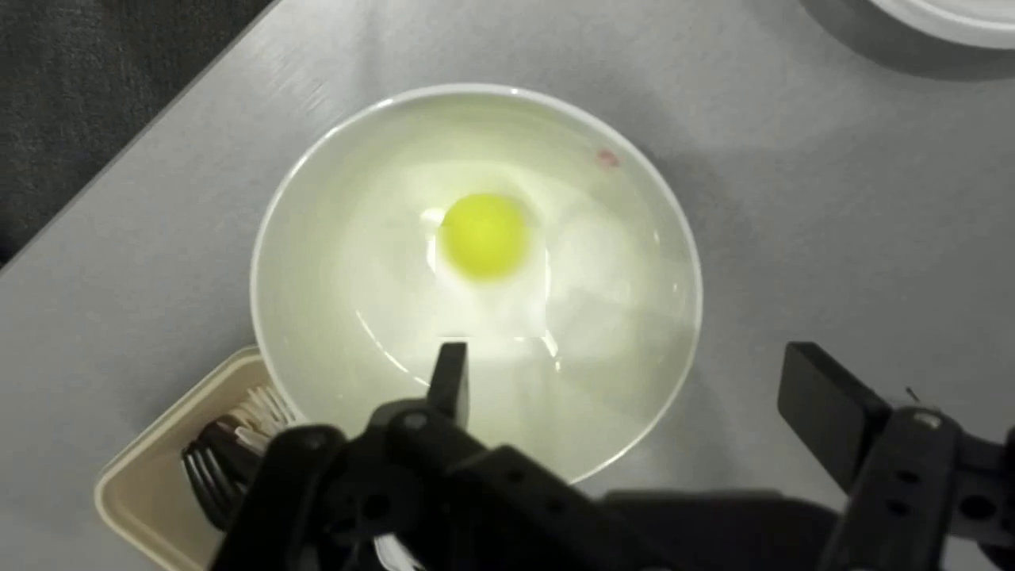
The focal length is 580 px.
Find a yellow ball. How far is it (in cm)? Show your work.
Position in the image: (484, 237)
Endpoints: (437, 238), (529, 238)
Size in pixels = 529 − 437 = 92 px
Physical size ≈ 4.1 cm
Distance = focal length × physical size / size in pixels = 580 × 4.1 / 92 = 25.8 cm
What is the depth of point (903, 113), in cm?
26.9
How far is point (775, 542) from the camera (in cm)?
8.6
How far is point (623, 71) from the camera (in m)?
0.27
